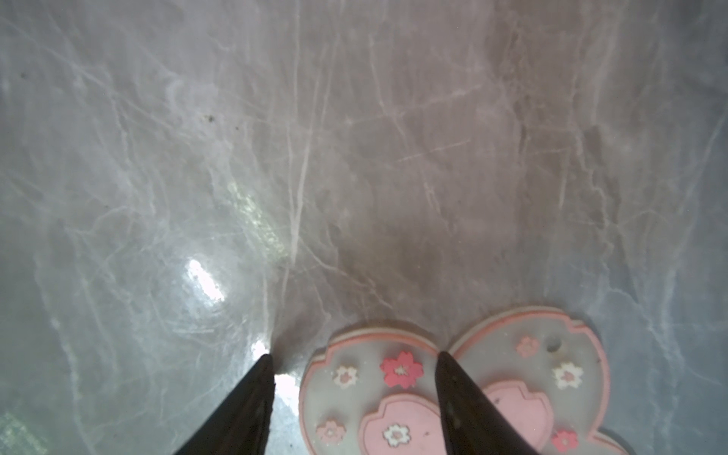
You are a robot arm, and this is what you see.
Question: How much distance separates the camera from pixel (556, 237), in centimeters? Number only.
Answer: 9.1

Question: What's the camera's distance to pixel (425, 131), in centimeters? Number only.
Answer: 8.5

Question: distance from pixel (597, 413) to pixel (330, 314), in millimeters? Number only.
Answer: 115

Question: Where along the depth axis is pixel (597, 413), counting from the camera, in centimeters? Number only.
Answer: 10.3

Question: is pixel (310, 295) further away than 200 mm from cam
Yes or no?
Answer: No.

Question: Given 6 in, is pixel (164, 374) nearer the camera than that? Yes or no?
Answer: Yes.

